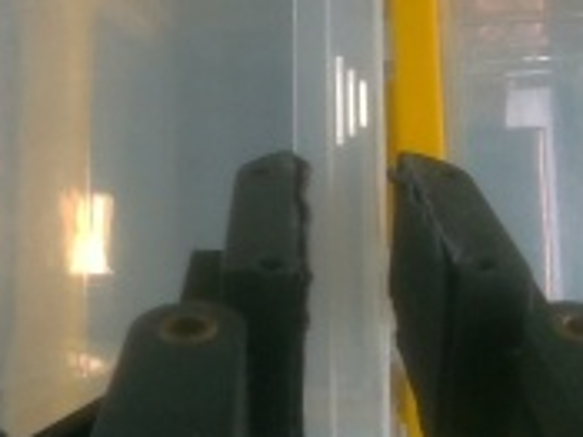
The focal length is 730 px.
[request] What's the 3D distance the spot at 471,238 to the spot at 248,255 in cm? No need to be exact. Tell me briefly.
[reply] Close to 2 cm.
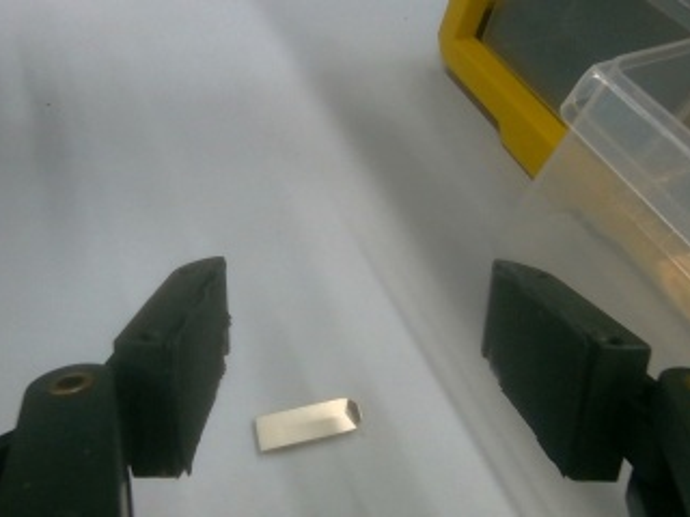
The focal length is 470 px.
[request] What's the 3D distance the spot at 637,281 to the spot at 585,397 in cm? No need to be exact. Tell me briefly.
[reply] Close to 19 cm.
